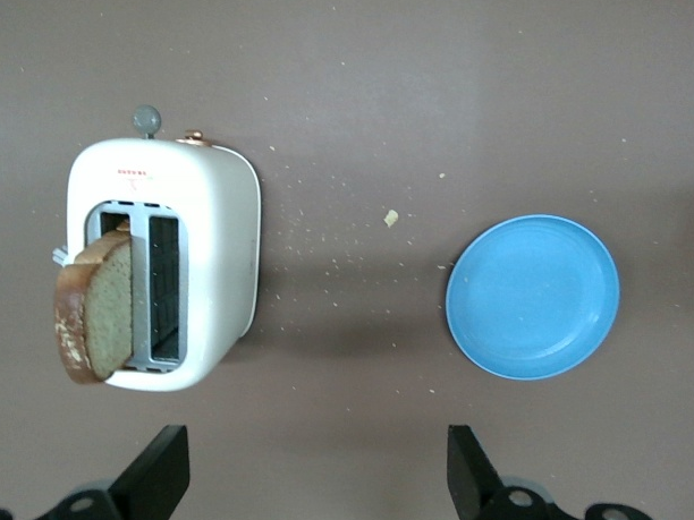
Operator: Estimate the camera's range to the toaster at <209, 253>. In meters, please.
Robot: 0.369 meters
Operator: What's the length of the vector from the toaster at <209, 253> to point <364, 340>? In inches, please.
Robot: 9.8 inches
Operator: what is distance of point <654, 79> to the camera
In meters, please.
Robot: 0.480 meters
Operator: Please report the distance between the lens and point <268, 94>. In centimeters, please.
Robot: 49.6 centimeters
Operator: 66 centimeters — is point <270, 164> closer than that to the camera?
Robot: yes
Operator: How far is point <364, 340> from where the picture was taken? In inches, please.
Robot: 21.5 inches
